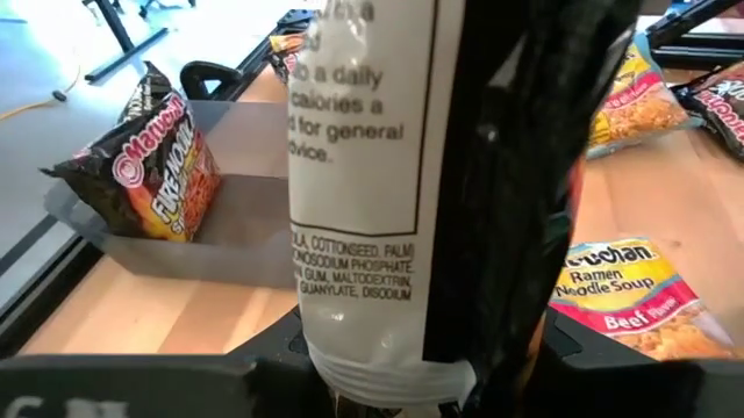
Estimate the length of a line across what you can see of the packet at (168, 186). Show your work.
Real size ≈ 9.8 cm
Edges: (110, 130), (201, 218)
Size in pixels = sqrt((201 - 110)^2 + (218 - 130)^2) = 127 px
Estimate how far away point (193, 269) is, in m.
0.29
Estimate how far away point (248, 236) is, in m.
0.33
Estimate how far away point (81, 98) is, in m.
2.13
